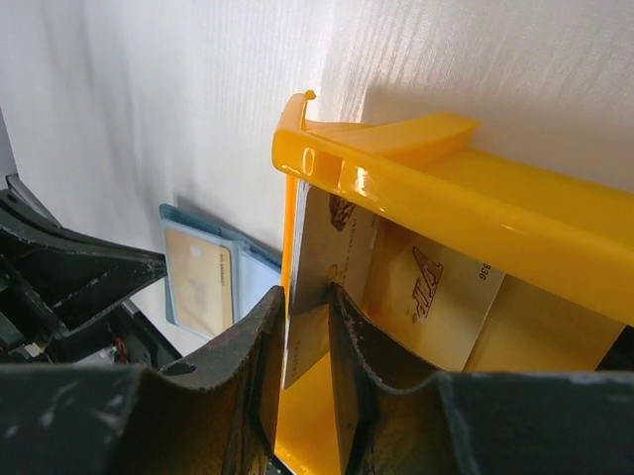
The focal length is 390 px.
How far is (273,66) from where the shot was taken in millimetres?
182

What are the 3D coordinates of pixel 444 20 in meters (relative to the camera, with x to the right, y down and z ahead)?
(0.043, -0.074, 0.128)

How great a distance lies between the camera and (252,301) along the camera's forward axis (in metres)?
0.24

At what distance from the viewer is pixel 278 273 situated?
21.5 cm

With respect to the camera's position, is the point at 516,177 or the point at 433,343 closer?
the point at 516,177

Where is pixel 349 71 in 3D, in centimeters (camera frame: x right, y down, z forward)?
(1.3, -6.9, 15.8)

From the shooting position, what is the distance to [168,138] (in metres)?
0.26

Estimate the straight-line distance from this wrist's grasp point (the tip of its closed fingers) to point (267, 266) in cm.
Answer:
7.2

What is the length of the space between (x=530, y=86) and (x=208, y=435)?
5.06 inches

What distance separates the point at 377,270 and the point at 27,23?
396 millimetres

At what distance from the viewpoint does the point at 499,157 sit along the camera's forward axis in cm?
13.1

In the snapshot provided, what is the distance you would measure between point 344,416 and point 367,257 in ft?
0.25

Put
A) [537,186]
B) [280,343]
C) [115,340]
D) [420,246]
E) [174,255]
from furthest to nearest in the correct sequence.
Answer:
[115,340] > [174,255] > [420,246] > [280,343] > [537,186]

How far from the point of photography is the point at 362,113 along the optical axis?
0.526 feet

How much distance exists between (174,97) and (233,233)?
0.306 ft

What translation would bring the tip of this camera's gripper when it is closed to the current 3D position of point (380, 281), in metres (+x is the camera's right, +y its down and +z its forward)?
(0.032, -0.002, 0.023)

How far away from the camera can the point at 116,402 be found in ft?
0.10

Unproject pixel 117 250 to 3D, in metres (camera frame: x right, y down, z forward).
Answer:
(-0.142, 0.007, 0.276)

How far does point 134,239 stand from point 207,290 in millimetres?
153

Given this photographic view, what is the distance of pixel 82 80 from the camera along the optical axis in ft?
1.03

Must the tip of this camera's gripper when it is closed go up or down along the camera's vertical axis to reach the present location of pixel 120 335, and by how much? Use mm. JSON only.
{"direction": "down", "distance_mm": 91}

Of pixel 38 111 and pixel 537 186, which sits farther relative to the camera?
pixel 38 111

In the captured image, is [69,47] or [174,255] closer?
[174,255]

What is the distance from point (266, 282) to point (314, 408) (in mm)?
85

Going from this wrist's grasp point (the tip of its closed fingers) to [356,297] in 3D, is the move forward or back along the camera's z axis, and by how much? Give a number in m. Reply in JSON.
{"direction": "forward", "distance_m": 0.021}

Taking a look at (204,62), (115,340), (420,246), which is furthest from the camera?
(115,340)

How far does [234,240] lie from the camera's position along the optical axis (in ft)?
0.73
